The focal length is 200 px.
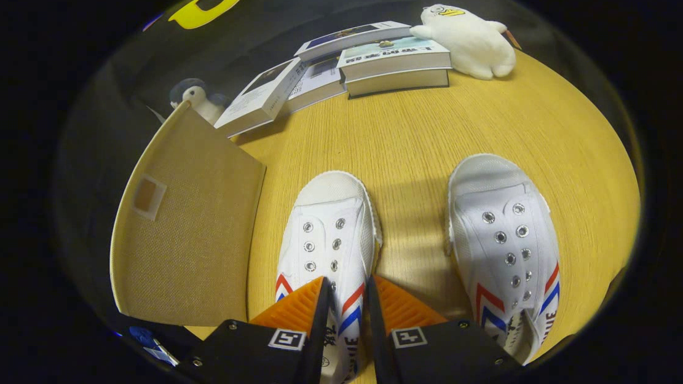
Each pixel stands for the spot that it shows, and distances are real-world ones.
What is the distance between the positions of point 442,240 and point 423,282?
4.7 centimetres

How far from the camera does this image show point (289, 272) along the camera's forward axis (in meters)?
0.150

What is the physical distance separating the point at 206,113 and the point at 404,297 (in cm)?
55.0

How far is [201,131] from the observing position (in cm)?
19.4

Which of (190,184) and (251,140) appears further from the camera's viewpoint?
(251,140)

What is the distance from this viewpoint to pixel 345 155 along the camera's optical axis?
0.252m

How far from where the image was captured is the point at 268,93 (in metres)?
0.307

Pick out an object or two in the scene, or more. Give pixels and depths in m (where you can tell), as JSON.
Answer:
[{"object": "storage box", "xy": [189, 236], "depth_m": 0.162}, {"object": "white plush toy", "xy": [471, 40]}, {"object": "pale wood-grain table", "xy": [417, 137], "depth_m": 0.218}]

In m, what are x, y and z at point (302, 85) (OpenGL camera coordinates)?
(-0.082, 0.249, -0.354)

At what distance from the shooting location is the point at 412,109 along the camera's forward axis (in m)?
0.242

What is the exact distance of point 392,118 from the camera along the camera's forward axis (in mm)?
248

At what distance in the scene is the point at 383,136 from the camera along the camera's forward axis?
0.787ft

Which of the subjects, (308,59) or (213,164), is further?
(308,59)

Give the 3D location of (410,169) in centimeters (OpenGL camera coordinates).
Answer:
(7.2, 2.8, -20.3)

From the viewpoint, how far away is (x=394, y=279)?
0.161m

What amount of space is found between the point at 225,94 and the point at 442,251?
0.961 metres

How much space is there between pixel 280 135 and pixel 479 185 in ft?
1.075
